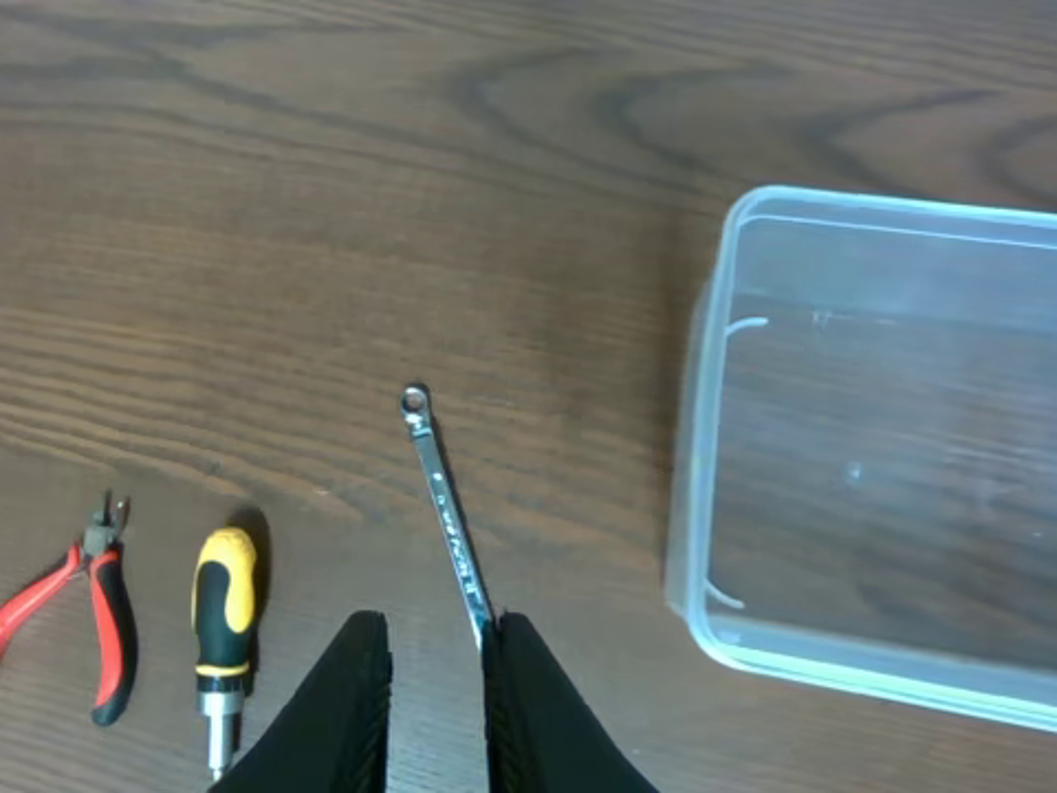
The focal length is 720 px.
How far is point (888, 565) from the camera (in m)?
0.339
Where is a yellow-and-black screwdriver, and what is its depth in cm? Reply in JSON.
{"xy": [223, 587], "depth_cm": 33.5}
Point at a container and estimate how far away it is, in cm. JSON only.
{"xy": [903, 558], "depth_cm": 33.9}
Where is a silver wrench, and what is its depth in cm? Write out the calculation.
Position in the image: (415, 397)
Edges: (410, 387), (483, 636)
Size in the image = sqrt((483 - 410)**2 + (636 - 387)**2) = 259 px
Actual size ~ 12.9 cm
Distance from the camera = focal length * actual size / size in the image = 720 * 12.9 / 259 = 35.9 cm
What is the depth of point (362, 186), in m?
0.407
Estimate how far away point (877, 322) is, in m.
0.364
